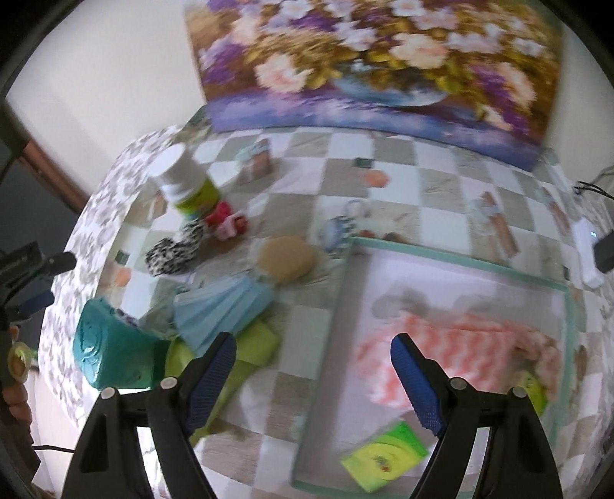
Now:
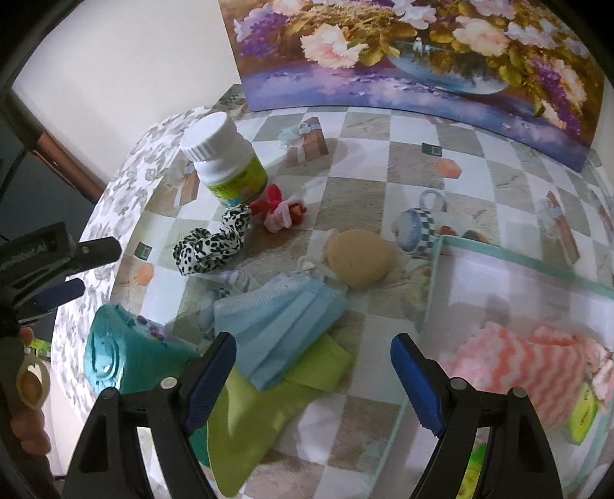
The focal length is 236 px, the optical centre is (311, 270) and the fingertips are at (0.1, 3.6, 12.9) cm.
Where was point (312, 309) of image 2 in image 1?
[244, 300]
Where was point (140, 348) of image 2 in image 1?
[120, 335]
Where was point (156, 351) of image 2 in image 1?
[132, 338]
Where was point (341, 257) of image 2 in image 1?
[270, 259]
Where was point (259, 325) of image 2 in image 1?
[204, 313]
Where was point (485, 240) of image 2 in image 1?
[403, 240]
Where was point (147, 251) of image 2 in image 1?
[126, 257]
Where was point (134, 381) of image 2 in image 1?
[114, 359]
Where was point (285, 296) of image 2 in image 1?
[226, 291]
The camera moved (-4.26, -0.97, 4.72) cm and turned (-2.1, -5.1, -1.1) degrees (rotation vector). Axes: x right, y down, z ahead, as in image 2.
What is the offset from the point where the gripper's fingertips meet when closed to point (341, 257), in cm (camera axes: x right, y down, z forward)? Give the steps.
Same point in image 1: (270, 259)
Lens distortion: small
Corrected for the turn = (270, 259) rotated by (2.1, 5.1, 1.1) degrees = (292, 250)
Disparity in x = 292 - 341 = -49 px
Pixels from centre = 292 - 311 = -19 px
Depth = (focal length * move right - pixels from centre * move ahead) / disparity = (236 * (-4.26) - (-19) * 4.72) / (-49) = (-1005.36 - (-89.68)) / (-49) = -915.68 / (-49) = 18.7 cm
Right of the camera = (x - centre x) * depth / focal length = (341 - 311) * 18.7 / 236 = 2.4 cm
Down from the camera = (y - centre y) * depth / focal length = (257 - 270) * 18.7 / 236 = -1.0 cm
From the fingertips = (right, down, depth) - fingertips = (2.4, -1.0, 18.7) - (0.1, 3.6, 12.9) = (2.3, -4.6, 5.8) cm
Is that point where the fingertips would close? no
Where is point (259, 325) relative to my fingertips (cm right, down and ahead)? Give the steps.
Same point in image 1: (204, 313)
Lens distortion: too large to triangulate
Depth by eye ≈ 15.7 cm
Right of the camera = (x - centre x) * depth / focal length = (259 - 311) * 15.7 / 236 = -3.5 cm
Down from the camera = (y - centre y) * depth / focal length = (325 - 270) * 15.7 / 236 = 3.7 cm
From the fingertips = (right, down, depth) - fingertips = (-3.5, 3.7, 15.7) - (0.1, 3.6, 12.9) = (-3.6, 0.1, 2.8) cm
Is that point where the fingertips would close? no
